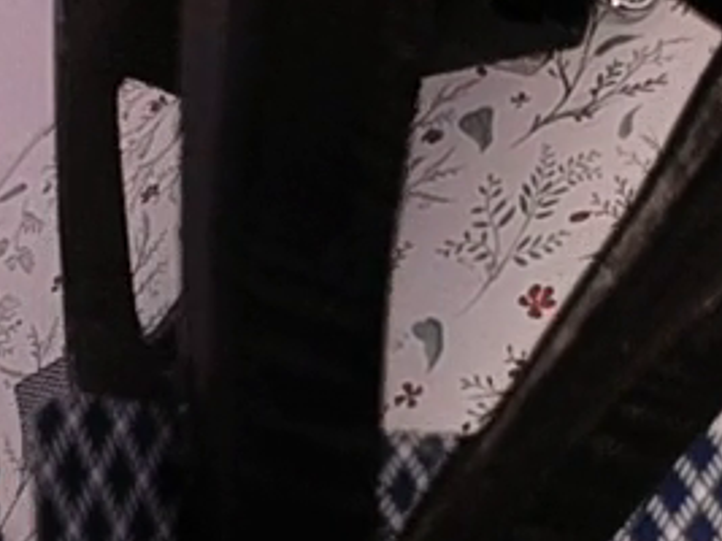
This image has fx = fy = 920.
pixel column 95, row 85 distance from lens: 5.5 in
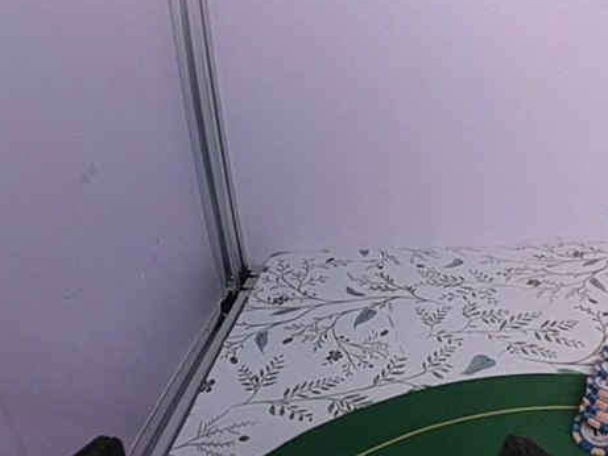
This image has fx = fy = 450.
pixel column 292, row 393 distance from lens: 12.7 in
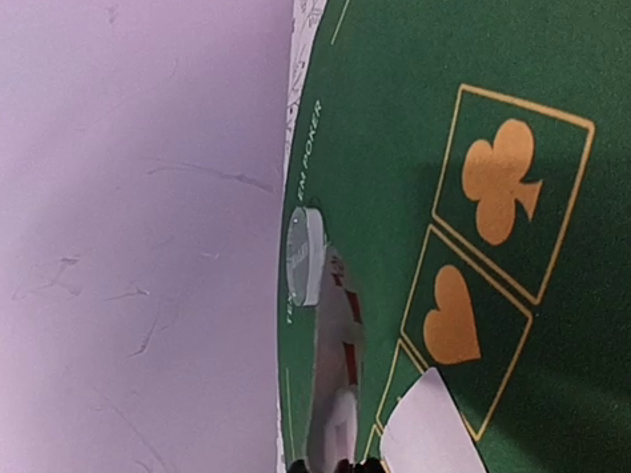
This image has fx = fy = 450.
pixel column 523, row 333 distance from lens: 3.9 in
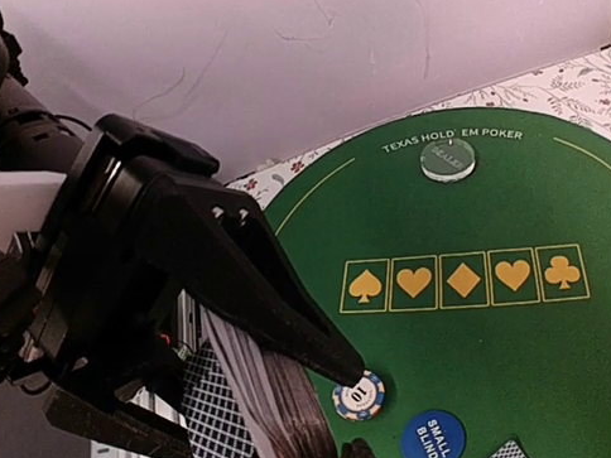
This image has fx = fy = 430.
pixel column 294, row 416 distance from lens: 3.7 in
